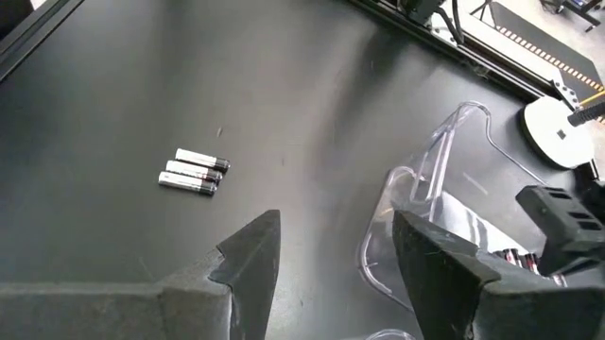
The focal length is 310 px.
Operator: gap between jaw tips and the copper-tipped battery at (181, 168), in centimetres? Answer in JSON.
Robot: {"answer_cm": 18.3}
